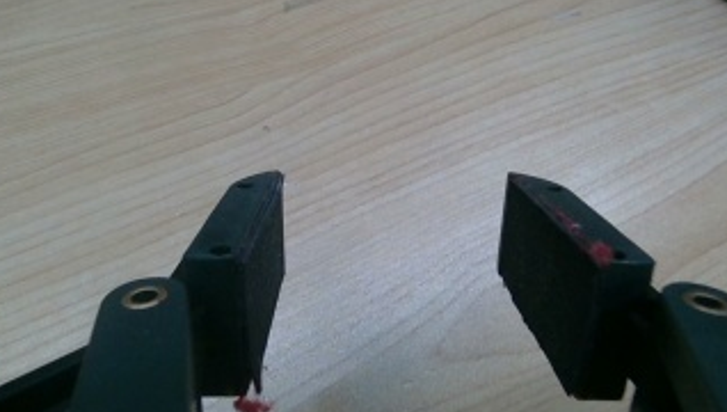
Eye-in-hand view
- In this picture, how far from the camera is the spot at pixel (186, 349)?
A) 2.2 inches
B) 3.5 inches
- A
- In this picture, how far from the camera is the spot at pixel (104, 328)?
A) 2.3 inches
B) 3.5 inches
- A
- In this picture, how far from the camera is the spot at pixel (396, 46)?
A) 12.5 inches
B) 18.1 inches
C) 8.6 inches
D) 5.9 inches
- C
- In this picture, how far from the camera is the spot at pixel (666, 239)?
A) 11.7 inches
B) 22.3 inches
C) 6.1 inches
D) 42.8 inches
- C
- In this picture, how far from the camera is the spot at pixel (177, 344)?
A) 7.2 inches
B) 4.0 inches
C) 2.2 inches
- C
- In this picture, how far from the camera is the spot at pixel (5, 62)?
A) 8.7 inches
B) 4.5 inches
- A
